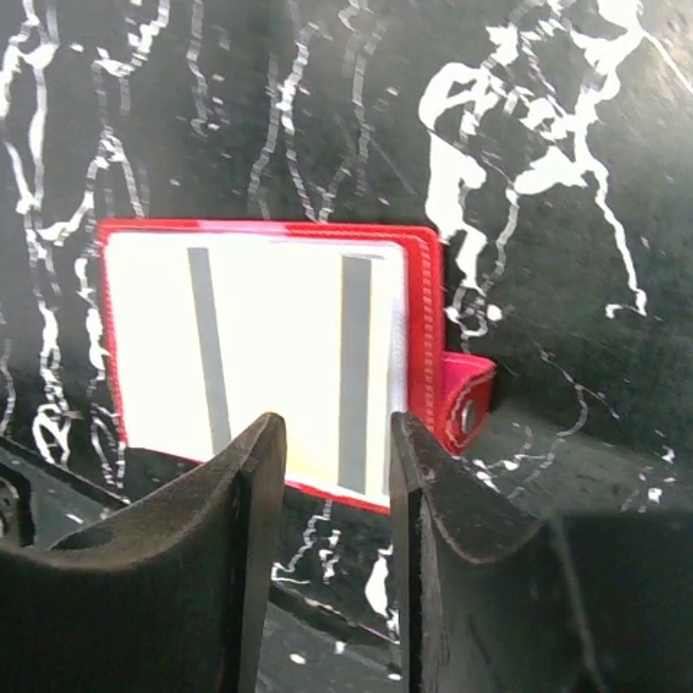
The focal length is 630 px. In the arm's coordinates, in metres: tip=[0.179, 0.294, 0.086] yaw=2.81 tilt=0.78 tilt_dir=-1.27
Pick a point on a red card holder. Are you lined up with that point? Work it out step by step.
Red card holder: at (448, 376)
Going straight down, the gripper lands at: (437, 363)
Gap right in the picture ≈ 0.003 m
Gap up in the picture ≈ -0.004 m
Picture right, in the arm's axes = (cos(yaw), sin(yaw)) = (cos(2.81), sin(2.81)) = (-0.946, 0.326)
Picture up, in the arm's axes = (-sin(yaw), cos(yaw)) = (-0.326, -0.946)
Move = gap right * picture right + gap up * picture up = 0.003 * (-0.946, 0.326) + (-0.004) * (-0.326, -0.946) = (-0.002, 0.005) m
New position = tip + move = (0.179, 0.294) + (-0.002, 0.005) = (0.177, 0.299) m
Distance to move = sqrt((-0.002)^2 + 0.005^2) = 0.005 m
Lined up (within 0.02 m)? 0.005 < 0.02, so yes
